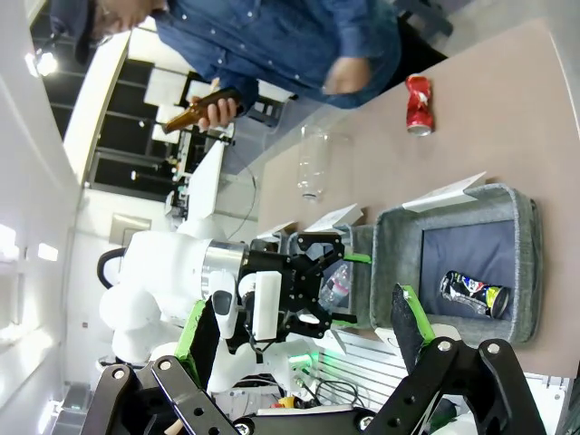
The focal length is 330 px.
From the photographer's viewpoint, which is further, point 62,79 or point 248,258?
point 62,79

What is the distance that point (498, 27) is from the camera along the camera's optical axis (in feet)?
4.179

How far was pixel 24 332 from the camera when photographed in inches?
102.02

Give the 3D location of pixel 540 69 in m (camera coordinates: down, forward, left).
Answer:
(-0.261, 0.396, -0.424)

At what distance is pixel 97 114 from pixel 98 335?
4.056 m

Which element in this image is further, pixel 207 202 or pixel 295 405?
pixel 207 202

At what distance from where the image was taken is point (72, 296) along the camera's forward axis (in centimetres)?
479.1

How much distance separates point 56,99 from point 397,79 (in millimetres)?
6344

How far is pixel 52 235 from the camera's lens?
3.705 meters

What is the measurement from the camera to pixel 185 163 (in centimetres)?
521.0

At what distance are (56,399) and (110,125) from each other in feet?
16.485

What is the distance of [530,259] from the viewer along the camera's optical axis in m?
0.359

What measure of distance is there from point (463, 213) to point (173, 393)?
0.543m

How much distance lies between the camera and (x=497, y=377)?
0.077 meters

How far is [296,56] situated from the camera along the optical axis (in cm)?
72.9

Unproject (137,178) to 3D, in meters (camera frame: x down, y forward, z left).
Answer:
(-0.854, 5.798, 2.900)

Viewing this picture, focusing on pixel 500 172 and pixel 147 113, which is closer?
pixel 500 172

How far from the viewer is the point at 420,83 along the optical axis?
617 mm

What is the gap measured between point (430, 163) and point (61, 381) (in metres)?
5.924

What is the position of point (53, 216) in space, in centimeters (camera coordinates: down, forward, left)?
(-10.6, 370.4, 321.7)

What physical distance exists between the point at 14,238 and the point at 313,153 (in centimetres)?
310.0

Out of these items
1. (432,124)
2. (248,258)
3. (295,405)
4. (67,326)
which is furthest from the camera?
(67,326)

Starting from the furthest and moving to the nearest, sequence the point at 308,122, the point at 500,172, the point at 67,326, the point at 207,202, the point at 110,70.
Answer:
the point at 110,70
the point at 67,326
the point at 308,122
the point at 207,202
the point at 500,172
